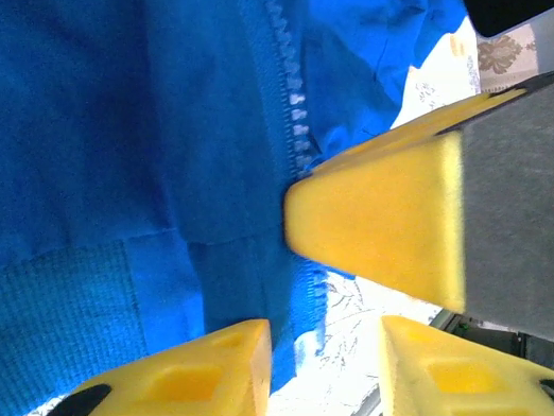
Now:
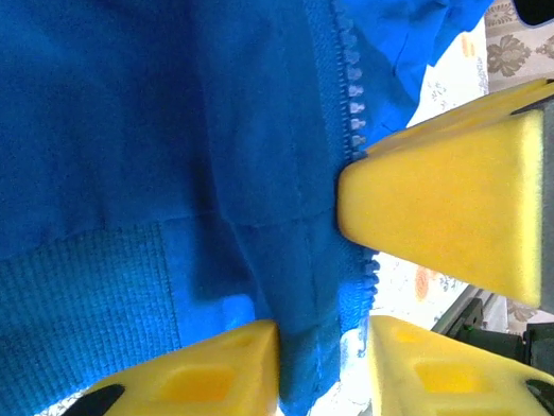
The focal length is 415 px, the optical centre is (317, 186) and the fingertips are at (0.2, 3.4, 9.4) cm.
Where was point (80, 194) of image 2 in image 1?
[44, 218]
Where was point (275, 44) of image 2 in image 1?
[220, 74]
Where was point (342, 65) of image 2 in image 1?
[285, 91]
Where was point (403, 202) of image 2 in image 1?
[342, 217]
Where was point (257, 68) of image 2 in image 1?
[203, 97]
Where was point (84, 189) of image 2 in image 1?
[48, 213]
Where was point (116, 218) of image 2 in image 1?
[80, 238]
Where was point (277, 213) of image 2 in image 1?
[227, 232]
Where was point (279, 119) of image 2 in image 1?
[226, 145]
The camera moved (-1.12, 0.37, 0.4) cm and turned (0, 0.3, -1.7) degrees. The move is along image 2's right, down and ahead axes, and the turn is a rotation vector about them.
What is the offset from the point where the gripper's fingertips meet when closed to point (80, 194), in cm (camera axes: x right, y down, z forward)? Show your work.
Same point in image 1: (44, 218)
Lens distortion: small
Corrected for the turn = (44, 218) rotated by (0, -0.3, 1.7) degrees = (40, 210)
Parallax in x = 40 - 80 = -40 px
Pixels from centre = 40 - 317 = -277 px
Depth = (focal length · move right - pixels from centre · move ahead) / parallax = (415 · (-1.12) - (-277) · 0.4) / (-40) = (-464.8 - (-110.8)) / (-40) = -354 / (-40) = 8.8 cm
Right of the camera = (x - centre x) · depth / focal length = (80 - 317) · 8.8 / 415 = -5.0 cm
Down from the camera = (y - centre y) · depth / focal length = (194 - 186) · 8.8 / 415 = 0.2 cm
Offset = (right, down, depth) - fingertips = (-5.0, 0.2, 8.8) - (0.2, 3.4, 9.4) = (-5.2, -3.2, -0.6) cm
Is that point where the fingertips would close? no
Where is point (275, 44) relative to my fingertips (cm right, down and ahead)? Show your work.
Same point in image 1: (220, 74)
Lens distortion: small
Corrected for the turn = (220, 74) rotated by (0, -0.3, 1.7) degrees = (221, 71)
Parallax in x = 221 - 275 = -54 px
Pixels from centre = 221 - 317 = -96 px
Depth = (focal length · move right - pixels from centre · move ahead) / parallax = (415 · (-1.12) - (-96) · 0.4) / (-54) = (-464.8 - (-38.4)) / (-54) = -426.4 / (-54) = 7.9 cm
Right of the camera = (x - centre x) · depth / focal length = (275 - 317) · 7.9 / 415 = -0.8 cm
Down from the camera = (y - centre y) · depth / focal length = (44 - 186) · 7.9 / 415 = -2.7 cm
Offset = (right, down, depth) - fingertips = (-0.8, -2.7, 7.9) - (0.2, 3.4, 9.4) = (-1.0, -6.1, -1.5) cm
Is that point where the fingertips would close? no
